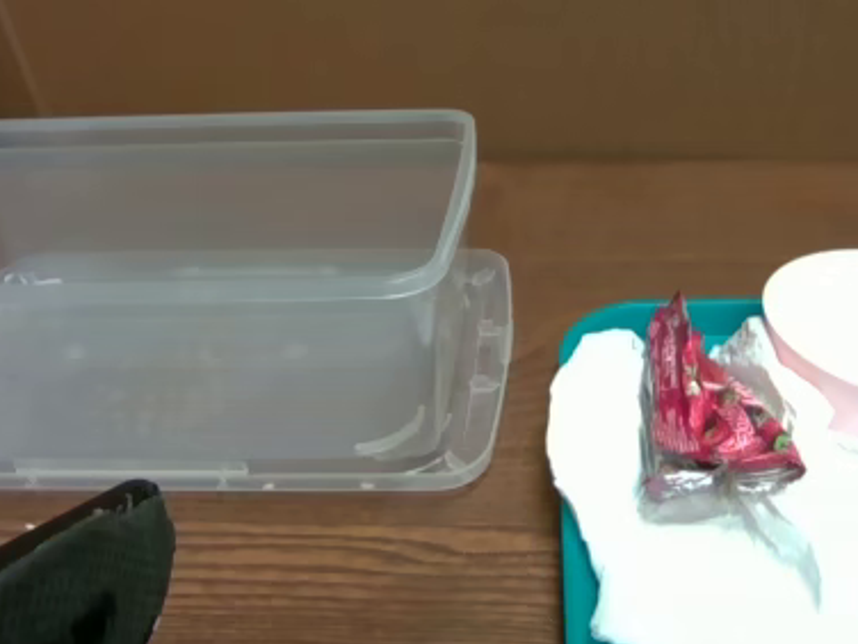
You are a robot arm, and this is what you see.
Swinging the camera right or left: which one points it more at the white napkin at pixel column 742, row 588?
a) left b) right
b)
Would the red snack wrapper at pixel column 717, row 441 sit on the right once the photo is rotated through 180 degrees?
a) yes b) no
b)
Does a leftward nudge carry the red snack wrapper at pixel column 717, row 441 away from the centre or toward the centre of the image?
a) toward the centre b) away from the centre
a)
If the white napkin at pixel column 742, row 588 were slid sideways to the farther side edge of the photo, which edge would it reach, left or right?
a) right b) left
b)
